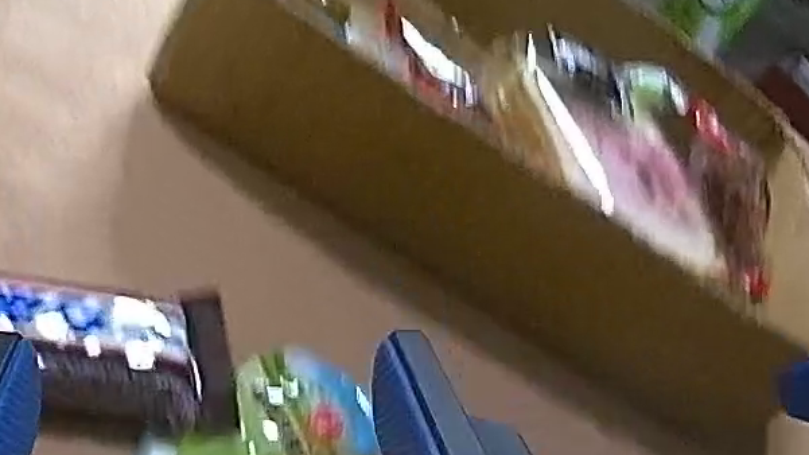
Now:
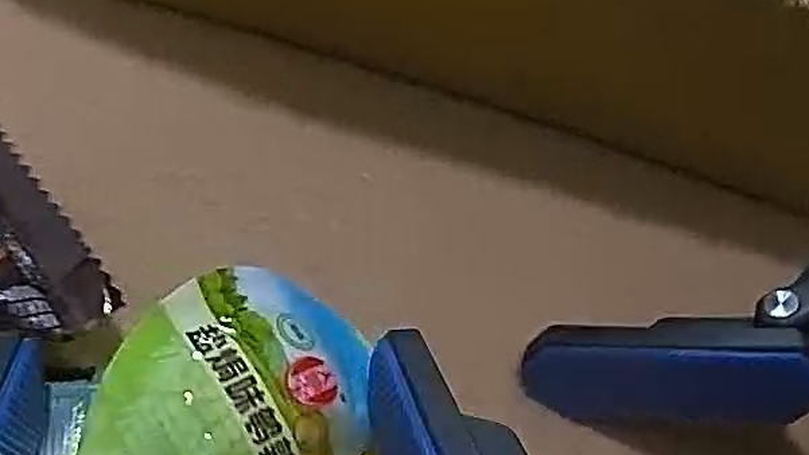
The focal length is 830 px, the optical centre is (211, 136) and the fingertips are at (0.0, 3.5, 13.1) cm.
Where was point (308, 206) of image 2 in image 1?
[364, 345]
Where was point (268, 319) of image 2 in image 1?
[302, 382]
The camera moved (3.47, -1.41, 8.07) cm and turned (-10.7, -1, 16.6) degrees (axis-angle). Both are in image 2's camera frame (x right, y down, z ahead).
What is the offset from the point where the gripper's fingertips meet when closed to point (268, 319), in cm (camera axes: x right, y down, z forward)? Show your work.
Same point in image 1: (302, 382)
Lens distortion: small
Corrected for the turn = (302, 382) rotated by (10.7, 1, -16.6) degrees = (356, 186)
Shift in y = 186 - 319 = -133 px
Pixels from centre = 186 - 136 = 50 px
Depth = (focal length · move down - pixels from centre · move ahead) / shift = (830 · (-1.41) - 50 · 8.07) / (-133) = (-1170.3 - 403.5) / (-133) = -1573.8 / (-133) = 11.8 cm
Right of the camera = (x - centre x) · depth / focal length = (268 - 211) · 11.8 / 830 = 0.8 cm
Down from the camera = (y - centre y) · depth / focal length = (319 - 136) · 11.8 / 830 = 2.6 cm
From the fingertips = (right, down, depth) - fingertips = (0.8, 2.6, 11.8) - (0.0, 3.5, 13.1) = (0.8, -0.9, -1.3) cm
Would the fingertips close on that exact spot? maybe
